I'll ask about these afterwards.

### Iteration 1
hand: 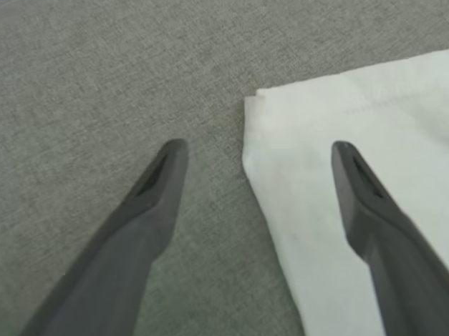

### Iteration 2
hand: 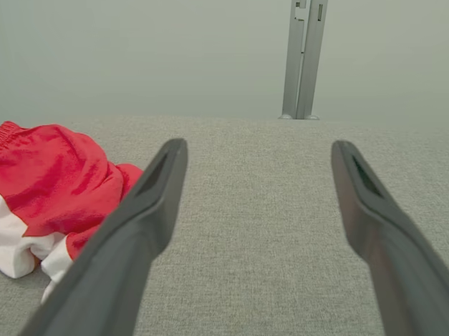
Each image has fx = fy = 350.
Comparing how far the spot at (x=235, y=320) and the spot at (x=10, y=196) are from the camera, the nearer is the spot at (x=235, y=320).
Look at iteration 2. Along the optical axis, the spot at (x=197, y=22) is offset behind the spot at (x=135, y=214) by 25.9in.
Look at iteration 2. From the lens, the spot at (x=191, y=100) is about 32.9in away.
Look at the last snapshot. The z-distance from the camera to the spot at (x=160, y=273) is 10.7in.
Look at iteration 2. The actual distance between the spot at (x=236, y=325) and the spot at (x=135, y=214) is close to 7.5in.
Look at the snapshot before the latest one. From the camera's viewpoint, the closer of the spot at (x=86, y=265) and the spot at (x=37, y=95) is the spot at (x=86, y=265).
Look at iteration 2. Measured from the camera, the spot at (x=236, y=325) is 9.5in away.
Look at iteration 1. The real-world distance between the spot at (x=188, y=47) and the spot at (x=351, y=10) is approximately 3.1in.
